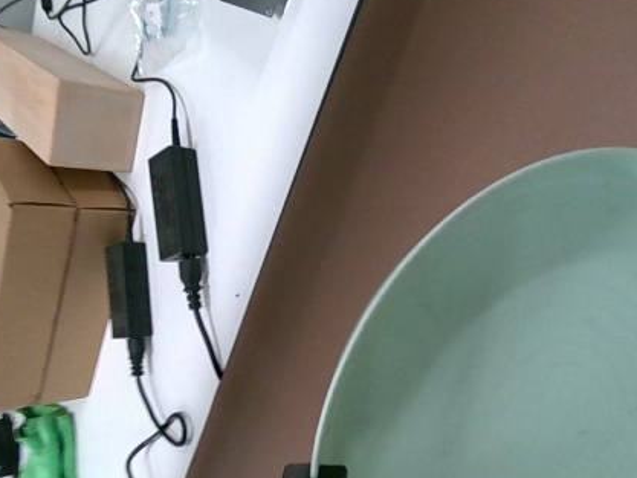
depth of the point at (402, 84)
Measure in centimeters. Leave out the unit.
38.9
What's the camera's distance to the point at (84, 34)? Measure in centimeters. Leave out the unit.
78.5
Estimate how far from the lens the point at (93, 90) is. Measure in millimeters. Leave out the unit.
630
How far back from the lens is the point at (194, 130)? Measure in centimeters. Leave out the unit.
58.8
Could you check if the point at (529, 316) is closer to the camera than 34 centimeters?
yes
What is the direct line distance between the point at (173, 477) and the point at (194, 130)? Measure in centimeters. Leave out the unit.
35.4
